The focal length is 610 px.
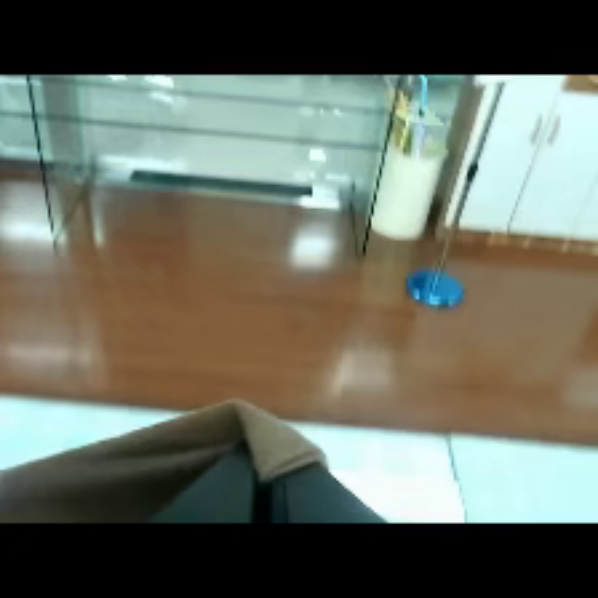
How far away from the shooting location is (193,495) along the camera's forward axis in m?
0.146
